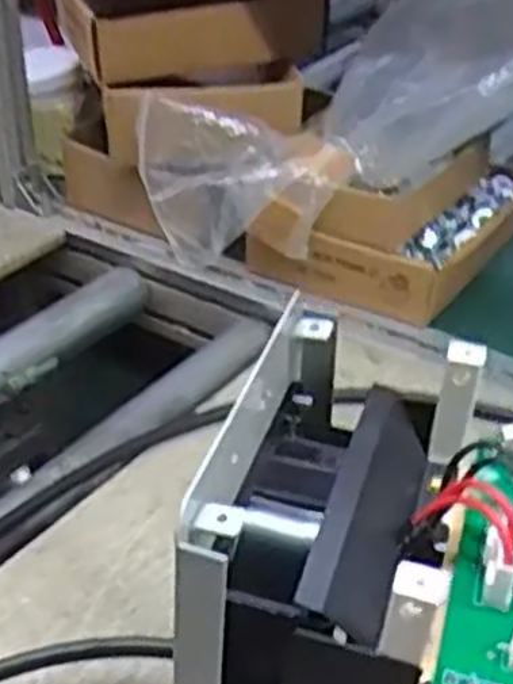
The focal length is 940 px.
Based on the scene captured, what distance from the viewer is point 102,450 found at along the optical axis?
63.2 cm

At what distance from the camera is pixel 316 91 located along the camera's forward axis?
2.962 ft

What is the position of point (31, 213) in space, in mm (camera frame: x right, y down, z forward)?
(-227, -128, 948)

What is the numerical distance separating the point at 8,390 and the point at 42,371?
0.134 feet

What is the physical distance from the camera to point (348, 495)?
306mm

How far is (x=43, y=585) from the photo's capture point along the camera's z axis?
0.535 metres

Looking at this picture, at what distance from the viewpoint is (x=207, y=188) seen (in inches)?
32.04

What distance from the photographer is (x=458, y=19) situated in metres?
0.788

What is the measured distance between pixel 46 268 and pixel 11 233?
0.048 m

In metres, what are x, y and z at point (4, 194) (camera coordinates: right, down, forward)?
(-0.253, -0.147, 0.944)

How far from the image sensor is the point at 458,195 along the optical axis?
2.708 feet

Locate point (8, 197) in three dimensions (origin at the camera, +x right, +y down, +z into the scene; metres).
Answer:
(-0.250, -0.145, 0.948)

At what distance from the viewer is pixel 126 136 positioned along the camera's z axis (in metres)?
0.856

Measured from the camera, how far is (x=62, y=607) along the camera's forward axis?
0.528 meters

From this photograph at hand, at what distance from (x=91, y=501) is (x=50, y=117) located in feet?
1.734

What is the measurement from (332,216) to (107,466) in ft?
0.968

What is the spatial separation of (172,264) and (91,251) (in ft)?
0.333
